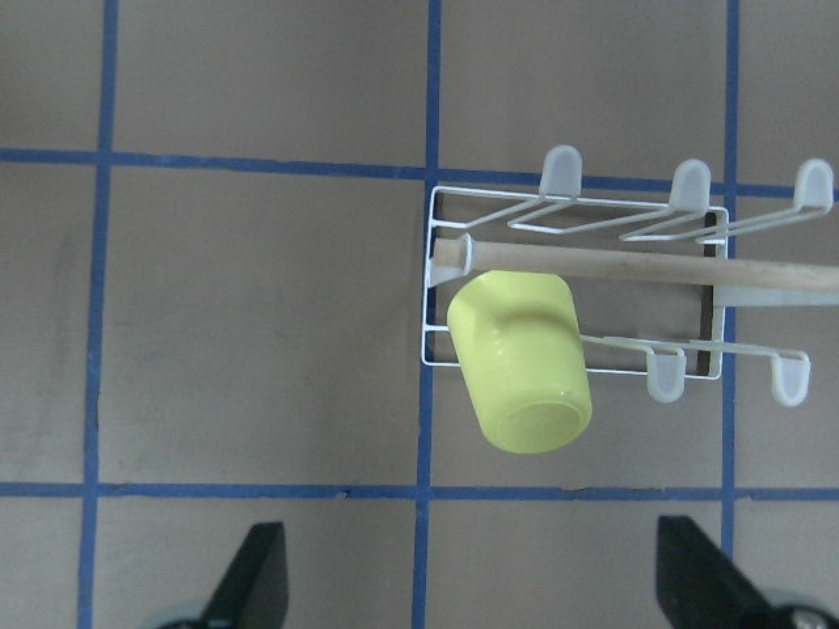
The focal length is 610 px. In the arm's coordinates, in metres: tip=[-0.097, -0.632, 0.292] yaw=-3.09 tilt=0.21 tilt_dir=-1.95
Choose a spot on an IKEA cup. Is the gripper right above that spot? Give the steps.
IKEA cup: at (514, 328)
Where the gripper would land: (405, 423)
Gap right in the image ~ 0.050 m
Gap up in the image ~ 0.062 m
Image right, in the arm's axes = (cos(yaw), sin(yaw)) = (cos(-3.09), sin(-3.09)) = (-0.999, -0.052)
Image up, in the arm's axes = (-sin(yaw), cos(yaw)) = (0.052, -0.999)
Move = gap right * image right + gap up * image up = 0.050 * (-0.999, -0.052) + 0.062 * (0.052, -0.999) = (-0.047, -0.065) m
Target = tip + move = (-0.097, -0.632) + (-0.047, -0.065) = (-0.144, -0.697) m
Distance to move = sqrt((-0.047)**2 + (-0.065)**2) = 0.080 m
Lined up (within 0.02 m)? 0.080 >= 0.02, so no
